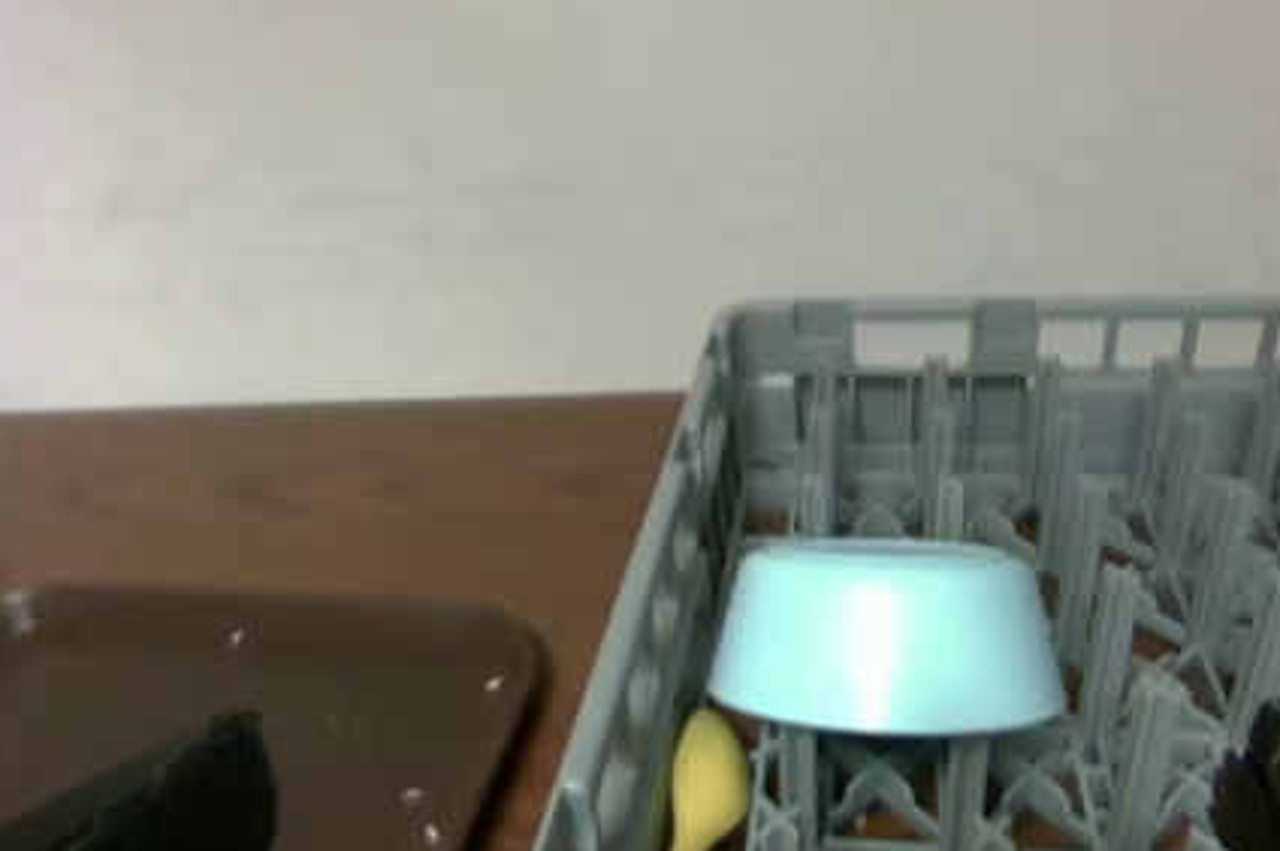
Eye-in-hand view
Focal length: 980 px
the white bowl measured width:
2.2 inches
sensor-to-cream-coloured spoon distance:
13.2 inches
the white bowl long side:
4.0 inches
